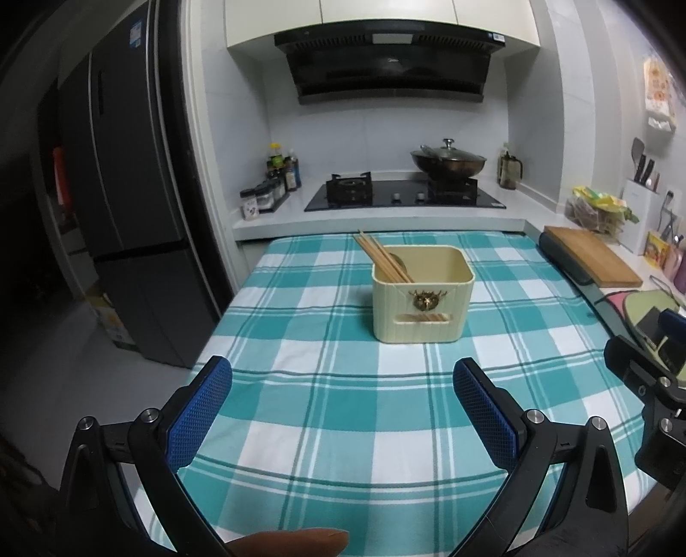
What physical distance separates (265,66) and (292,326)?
1304mm

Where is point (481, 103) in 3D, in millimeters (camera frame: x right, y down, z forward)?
(709, -910, 968)

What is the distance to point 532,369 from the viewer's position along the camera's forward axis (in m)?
0.340

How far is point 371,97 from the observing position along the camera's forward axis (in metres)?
1.040

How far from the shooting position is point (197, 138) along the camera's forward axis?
2.054 ft

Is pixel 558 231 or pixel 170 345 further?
pixel 170 345

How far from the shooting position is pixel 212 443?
0.974 feet

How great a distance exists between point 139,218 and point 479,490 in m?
1.245

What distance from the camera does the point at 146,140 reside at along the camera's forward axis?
2.068ft

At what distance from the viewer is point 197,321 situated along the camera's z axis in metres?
1.053

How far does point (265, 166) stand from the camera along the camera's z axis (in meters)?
1.129

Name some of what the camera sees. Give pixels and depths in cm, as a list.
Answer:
- cream ribbed plastic utensil box [422, 296]: 37.5 cm
- teal-and-white checked tablecloth [326, 433]: 31.5 cm

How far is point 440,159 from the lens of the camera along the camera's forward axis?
816 millimetres

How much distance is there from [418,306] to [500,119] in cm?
128.7

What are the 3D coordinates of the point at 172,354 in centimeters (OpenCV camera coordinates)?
(-97.1, 41.0, 126.6)

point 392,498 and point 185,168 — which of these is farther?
point 185,168

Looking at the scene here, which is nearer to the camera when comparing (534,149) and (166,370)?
(534,149)

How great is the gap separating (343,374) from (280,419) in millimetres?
122
